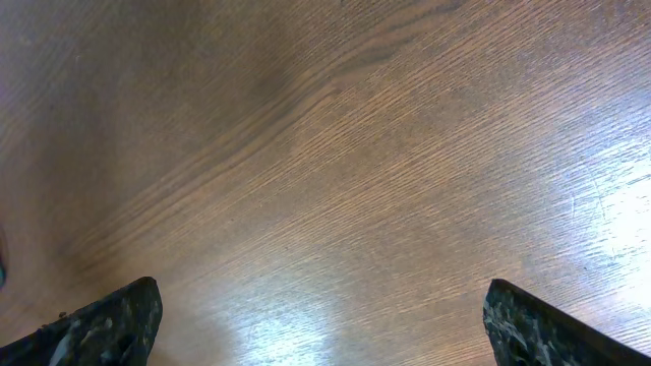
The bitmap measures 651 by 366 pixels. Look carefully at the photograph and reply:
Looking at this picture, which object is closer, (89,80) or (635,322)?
(635,322)

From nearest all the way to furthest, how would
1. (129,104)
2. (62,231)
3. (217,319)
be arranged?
(129,104), (217,319), (62,231)

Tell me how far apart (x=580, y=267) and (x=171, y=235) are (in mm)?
352

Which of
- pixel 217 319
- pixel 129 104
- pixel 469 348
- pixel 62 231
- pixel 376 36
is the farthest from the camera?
pixel 62 231

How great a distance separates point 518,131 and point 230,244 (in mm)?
258

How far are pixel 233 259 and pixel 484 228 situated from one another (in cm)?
22.5

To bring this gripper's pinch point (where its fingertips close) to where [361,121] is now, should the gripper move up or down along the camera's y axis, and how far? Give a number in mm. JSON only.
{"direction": "up", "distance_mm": 80}

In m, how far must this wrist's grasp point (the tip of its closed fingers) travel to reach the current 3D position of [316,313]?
0.232

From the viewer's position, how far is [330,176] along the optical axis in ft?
0.873

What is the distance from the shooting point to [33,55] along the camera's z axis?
12.94 inches

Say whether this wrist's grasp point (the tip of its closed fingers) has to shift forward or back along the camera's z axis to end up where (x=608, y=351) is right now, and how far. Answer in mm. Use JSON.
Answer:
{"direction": "back", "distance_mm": 36}

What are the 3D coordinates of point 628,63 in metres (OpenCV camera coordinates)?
(0.177, -0.068, 0.190)

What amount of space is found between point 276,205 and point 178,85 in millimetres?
135

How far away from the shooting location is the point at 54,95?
33.5 centimetres

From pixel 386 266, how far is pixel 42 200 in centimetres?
40.4

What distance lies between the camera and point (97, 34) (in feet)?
0.976

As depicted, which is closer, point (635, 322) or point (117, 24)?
point (635, 322)

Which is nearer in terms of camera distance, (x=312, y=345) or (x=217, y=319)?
(x=312, y=345)

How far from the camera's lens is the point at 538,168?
0.717 ft

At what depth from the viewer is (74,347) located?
63 mm

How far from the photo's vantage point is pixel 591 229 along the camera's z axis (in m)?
0.219

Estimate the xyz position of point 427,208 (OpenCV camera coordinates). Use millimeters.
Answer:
(79, 21, 249)

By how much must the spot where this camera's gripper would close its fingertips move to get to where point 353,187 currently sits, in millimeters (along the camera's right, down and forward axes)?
(25, -30, 168)

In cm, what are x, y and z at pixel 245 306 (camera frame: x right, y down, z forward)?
(-7.8, 12.7, 33.4)

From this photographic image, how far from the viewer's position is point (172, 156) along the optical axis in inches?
12.17

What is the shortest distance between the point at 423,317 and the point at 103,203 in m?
0.345

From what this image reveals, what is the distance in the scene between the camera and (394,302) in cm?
28.1
